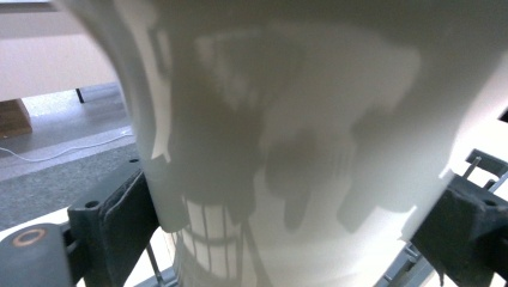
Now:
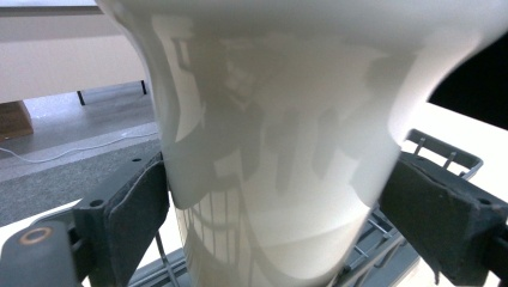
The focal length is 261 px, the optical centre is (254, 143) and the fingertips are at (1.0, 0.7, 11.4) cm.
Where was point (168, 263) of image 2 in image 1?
[163, 282]
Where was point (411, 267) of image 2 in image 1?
[428, 281]
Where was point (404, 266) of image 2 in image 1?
[420, 280]
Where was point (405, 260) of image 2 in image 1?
[422, 274]
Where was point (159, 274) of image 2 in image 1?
out of view
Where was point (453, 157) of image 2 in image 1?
[478, 162]
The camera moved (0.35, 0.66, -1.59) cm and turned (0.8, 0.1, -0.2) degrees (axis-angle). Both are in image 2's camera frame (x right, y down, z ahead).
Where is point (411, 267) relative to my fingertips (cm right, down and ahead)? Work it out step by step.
In image 1: (428, 281)
Lens distortion: small
Without the rotation = (428, 281) rotated by (-0.8, -0.1, 0.2) degrees = (428, 286)
Parallax in y = 286 - 267 = 19 px
Pixels from centre = 286 - 143 = 143 px
Depth = (focal length * move down - pixels from centre * move ahead) / parallax = (261 * 0.66 - 143 * (-1.59)) / 19 = (172.26 - (-227.37)) / 19 = 399.63 / 19 = 21.0 cm
Right of the camera ≈ 12.8 cm
Down from the camera ≈ 10.1 cm
From the fingertips = (right, down, depth) - fingertips = (12.8, 10.1, 21.0) - (1.0, 0.7, 11.4) = (11.8, 9.4, 9.6) cm
Between the fingers? no
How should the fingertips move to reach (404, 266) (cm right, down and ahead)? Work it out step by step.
In image 1: (420, 280)
Lens distortion: small
Without the rotation = (420, 280) rotated by (-0.8, -0.1, 0.2) degrees = (420, 285)
Parallax in y = 285 - 266 = 19 px
Pixels from centre = 285 - 143 = 142 px
Depth = (focal length * move down - pixels from centre * move ahead) / parallax = (261 * 0.66 - 142 * (-1.59)) / 19 = (172.26 - (-225.78)) / 19 = 398.04 / 19 = 20.9 cm
Right of the camera ≈ 12.2 cm
Down from the camera ≈ 9.9 cm
From the fingertips = (right, down, depth) - fingertips = (12.2, 9.9, 20.9) - (1.0, 0.7, 11.4) = (11.2, 9.2, 9.5) cm
Between the fingers? no
